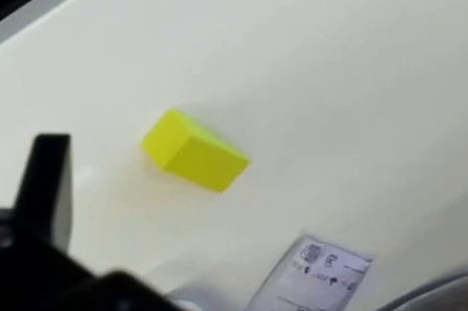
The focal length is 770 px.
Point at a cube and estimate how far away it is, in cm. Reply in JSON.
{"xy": [188, 151], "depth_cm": 44.5}
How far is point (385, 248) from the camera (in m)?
0.514
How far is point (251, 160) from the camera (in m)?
0.473
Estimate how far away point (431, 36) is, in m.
0.453
